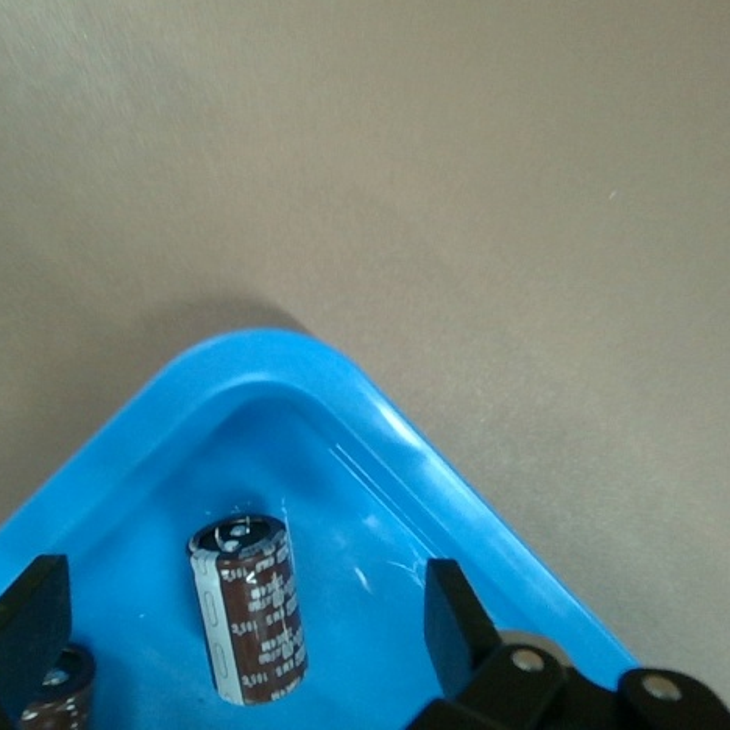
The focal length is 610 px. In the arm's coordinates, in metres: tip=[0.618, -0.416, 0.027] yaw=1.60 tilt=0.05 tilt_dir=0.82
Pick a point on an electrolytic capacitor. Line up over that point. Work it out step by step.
Electrolytic capacitor: at (248, 607)
Going straight down, the gripper lands at: (248, 578)
Offset right in the image ≈ 0.001 m
Offset up in the image ≈ -0.009 m
Image right, in the arm's axes = (cos(yaw), sin(yaw)) = (cos(1.60), sin(1.60)) = (-0.029, 1.000)
Image up, in the arm's axes = (-sin(yaw), cos(yaw)) = (-1.000, -0.029)
Move = offset right × image right + offset up × image up = 0.001 × (-0.029, 1.000) + (-0.009) × (-1.000, -0.029) = (0.009, 0.001) m
New position = tip + move = (0.618, -0.416) + (0.009, 0.001) = (0.627, -0.415) m
Length of the move = √(0.009² + 0.001²) = 0.009 m
Already lined up (within 0.02 m)? 0.009 < 0.02, so yes
